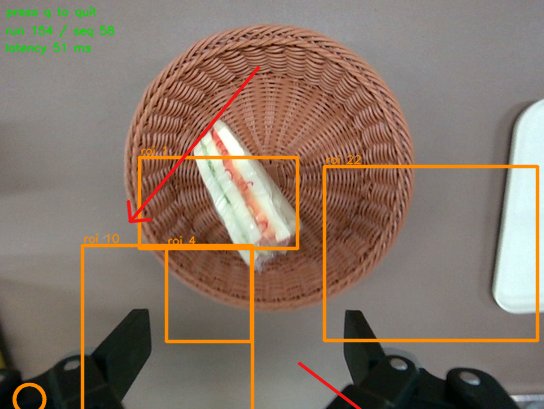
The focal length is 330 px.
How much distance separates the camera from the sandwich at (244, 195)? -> Around 29.4 cm
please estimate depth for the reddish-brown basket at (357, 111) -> Around 34.1 cm
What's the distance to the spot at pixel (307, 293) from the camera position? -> Around 37.8 cm
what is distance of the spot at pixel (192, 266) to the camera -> Around 37.5 cm
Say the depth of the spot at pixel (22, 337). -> Around 45.7 cm
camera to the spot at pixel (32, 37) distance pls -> Around 34.7 cm
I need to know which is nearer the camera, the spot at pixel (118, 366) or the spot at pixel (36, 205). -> The spot at pixel (118, 366)
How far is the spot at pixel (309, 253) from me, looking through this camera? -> Around 40.2 cm
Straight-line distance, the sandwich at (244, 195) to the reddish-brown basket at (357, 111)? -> Around 15.1 cm
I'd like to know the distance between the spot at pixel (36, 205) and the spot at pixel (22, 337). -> Around 19.9 cm
